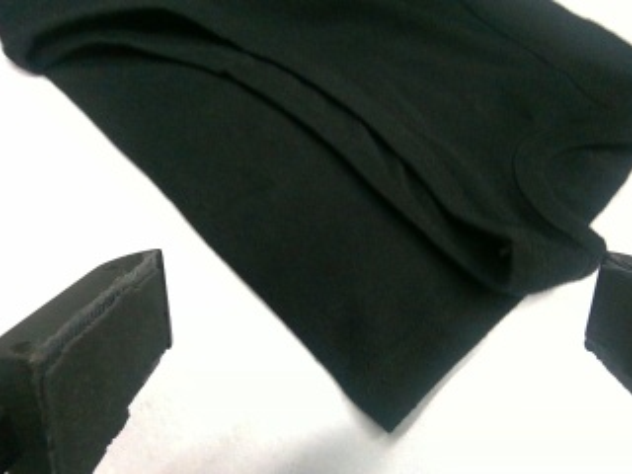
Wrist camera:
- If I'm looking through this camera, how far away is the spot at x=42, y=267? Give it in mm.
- roughly 149 millimeters
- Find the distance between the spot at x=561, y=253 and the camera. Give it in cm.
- roughly 15.1 centimeters
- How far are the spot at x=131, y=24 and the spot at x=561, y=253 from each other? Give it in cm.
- roughly 23.6 centimeters
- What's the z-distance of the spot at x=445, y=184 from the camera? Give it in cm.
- roughly 19.6 centimeters
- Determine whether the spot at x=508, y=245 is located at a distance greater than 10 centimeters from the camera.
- yes
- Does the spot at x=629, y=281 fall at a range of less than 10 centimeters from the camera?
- yes
